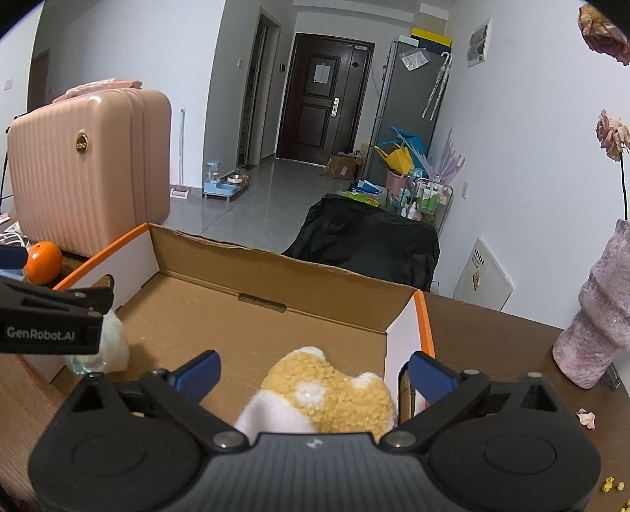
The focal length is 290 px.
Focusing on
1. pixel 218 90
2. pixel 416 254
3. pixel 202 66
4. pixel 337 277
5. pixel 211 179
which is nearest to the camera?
pixel 337 277

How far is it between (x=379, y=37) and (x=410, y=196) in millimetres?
3172

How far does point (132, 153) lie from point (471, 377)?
1.272 feet

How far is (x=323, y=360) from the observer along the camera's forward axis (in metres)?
0.21

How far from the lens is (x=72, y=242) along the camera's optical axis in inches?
12.13

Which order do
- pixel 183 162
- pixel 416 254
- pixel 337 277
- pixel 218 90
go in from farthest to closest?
pixel 183 162, pixel 218 90, pixel 416 254, pixel 337 277

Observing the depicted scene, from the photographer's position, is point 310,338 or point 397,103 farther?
point 397,103

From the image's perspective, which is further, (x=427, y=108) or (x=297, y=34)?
(x=297, y=34)

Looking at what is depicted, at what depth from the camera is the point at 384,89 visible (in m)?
2.18

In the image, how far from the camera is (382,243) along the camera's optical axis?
3.377ft

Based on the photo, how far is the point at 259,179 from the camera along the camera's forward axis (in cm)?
334.8

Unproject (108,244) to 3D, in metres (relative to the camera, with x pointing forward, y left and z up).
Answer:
(0.304, 0.264, 0.051)

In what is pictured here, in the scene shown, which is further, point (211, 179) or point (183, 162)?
point (211, 179)

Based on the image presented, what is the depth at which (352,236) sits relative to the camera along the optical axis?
1060 mm

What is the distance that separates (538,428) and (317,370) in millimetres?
161

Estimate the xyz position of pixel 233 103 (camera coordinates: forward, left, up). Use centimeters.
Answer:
(251.1, 84.8, 185.3)

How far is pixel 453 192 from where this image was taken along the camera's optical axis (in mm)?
1618

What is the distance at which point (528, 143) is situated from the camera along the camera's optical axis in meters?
0.81

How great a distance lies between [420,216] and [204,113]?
198.0cm

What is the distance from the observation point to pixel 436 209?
1630mm

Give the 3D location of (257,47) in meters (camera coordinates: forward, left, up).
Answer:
(2.545, 0.681, 2.777)

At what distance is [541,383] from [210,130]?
2.86 metres

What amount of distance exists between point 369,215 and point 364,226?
44 millimetres
